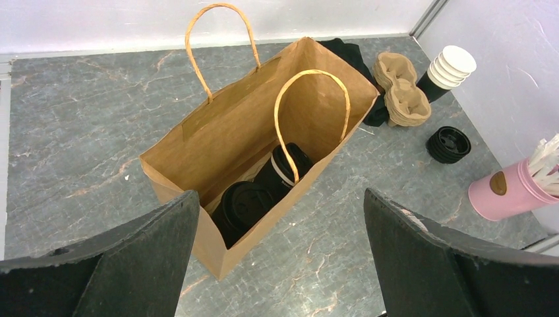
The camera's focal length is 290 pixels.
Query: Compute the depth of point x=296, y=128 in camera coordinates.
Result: 19.7 inches
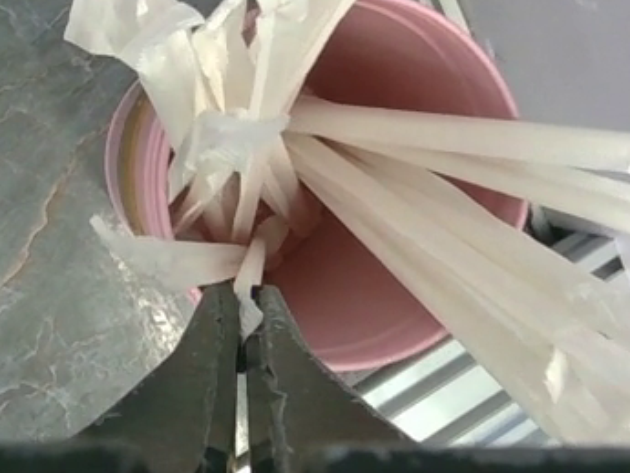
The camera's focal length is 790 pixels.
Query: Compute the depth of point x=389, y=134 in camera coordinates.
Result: 9.6 inches
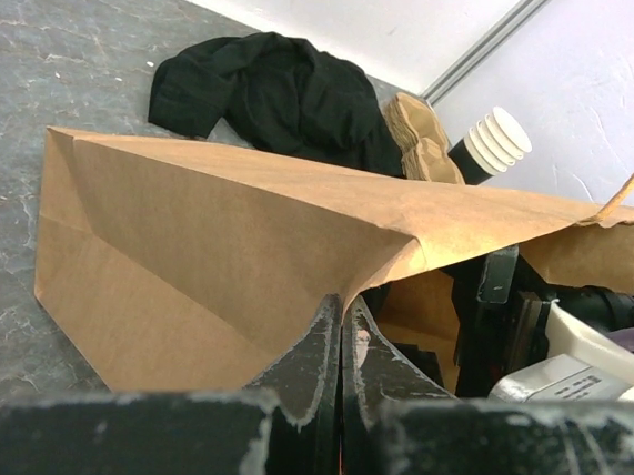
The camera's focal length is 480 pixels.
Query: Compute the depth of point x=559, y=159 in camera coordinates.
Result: 33.9 inches
